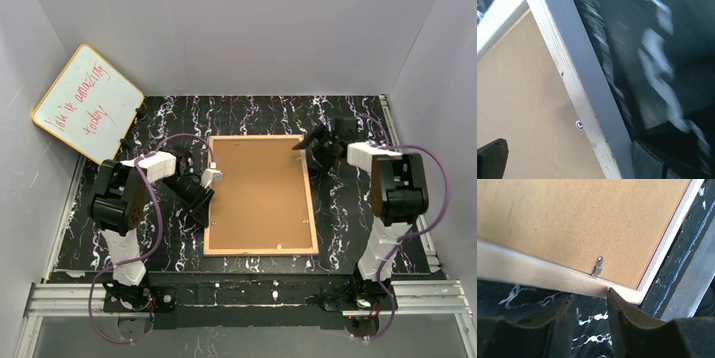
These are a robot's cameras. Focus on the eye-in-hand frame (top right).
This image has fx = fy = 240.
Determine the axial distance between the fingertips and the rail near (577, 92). 0.017 m
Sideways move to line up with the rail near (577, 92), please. Right 0.007 m
